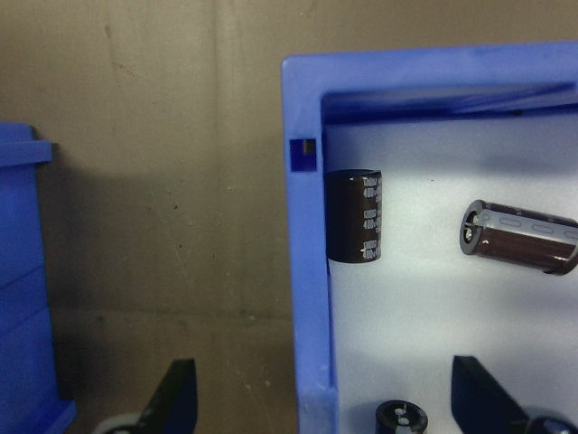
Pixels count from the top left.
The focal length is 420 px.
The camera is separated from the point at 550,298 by 24 centimetres.
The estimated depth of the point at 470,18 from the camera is 23 centimetres.
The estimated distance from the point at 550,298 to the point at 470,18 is 17 centimetres.
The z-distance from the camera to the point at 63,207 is 27 centimetres.
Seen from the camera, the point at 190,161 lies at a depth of 26 centimetres.
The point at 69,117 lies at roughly 26 centimetres from the camera.
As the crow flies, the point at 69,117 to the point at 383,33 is 20 centimetres.
